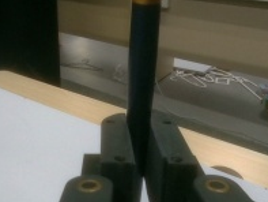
**Question:** Estimate how far from the lens the spot at x=85, y=123 is.
a. 44.7 cm b. 107.0 cm c. 69.2 cm
**Answer:** a

**Question:** From where the camera is, is the stick seen at x=144, y=49 the more distant one compared to the spot at x=53, y=153?
a. No b. Yes
**Answer:** a

**Question:** distance camera the spot at x=225, y=52
a. 235.8 cm b. 150.3 cm c. 61.1 cm d. 95.8 cm
**Answer:** b

**Question:** At what distance from the camera does the spot at x=154, y=19 appear?
a. 7.2 cm b. 12.9 cm c. 23.3 cm d. 41.8 cm
**Answer:** a

**Question:** what is distance of the spot at x=166, y=70 to the camera
a. 441.5 cm b. 148.1 cm c. 213.1 cm d. 306.7 cm
**Answer:** c

**Question:** What is the distance between the camera and the spot at x=66, y=19?
a. 189.2 cm b. 732.7 cm c. 372.3 cm
**Answer:** a

